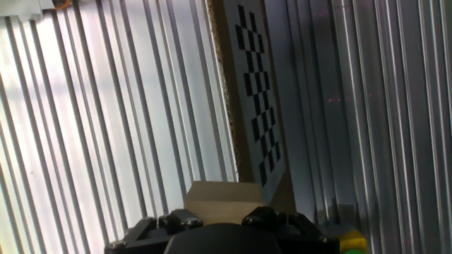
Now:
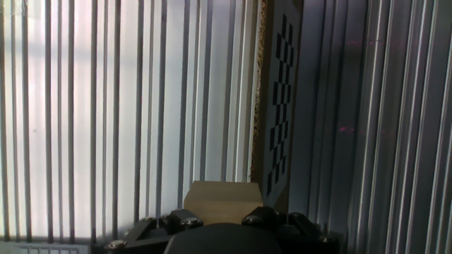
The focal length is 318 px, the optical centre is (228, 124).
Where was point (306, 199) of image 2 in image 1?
[309, 178]
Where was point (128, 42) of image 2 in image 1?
[101, 66]
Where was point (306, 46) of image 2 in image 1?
[274, 29]
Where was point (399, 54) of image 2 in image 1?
[368, 16]
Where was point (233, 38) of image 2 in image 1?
[201, 38]
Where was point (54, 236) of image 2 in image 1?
out of view
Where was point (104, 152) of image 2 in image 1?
[102, 177]
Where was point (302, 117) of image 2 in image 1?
[287, 99]
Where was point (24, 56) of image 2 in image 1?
[4, 102]
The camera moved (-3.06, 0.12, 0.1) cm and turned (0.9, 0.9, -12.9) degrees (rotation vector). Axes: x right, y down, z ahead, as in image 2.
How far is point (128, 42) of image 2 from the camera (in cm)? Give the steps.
In image 1: (101, 66)
Lens distortion: small
Without the rotation = (101, 66) rotated by (-0.9, -0.9, 12.9) degrees = (111, 43)
Disparity in x = 111 - 128 = -17 px
Pixels from centre = 111 - 228 = -117 px
Depth = (focal length * move right - pixels from centre * move ahead) / disparity = (318 * (-3.06) - (-117) * 0.1) / (-17) = (-973.08 - (-11.7)) / (-17) = -961.38 / (-17) = 56.6 cm
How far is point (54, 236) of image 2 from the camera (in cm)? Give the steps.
In image 1: out of view, so can't triangulate
Estimated depth: about 59.9 cm
